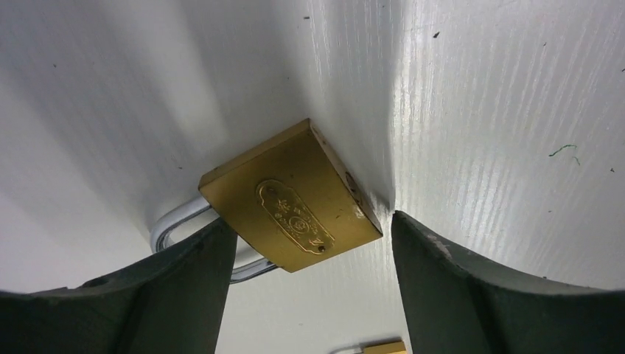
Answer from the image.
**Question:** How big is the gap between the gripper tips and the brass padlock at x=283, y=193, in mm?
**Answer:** about 33mm

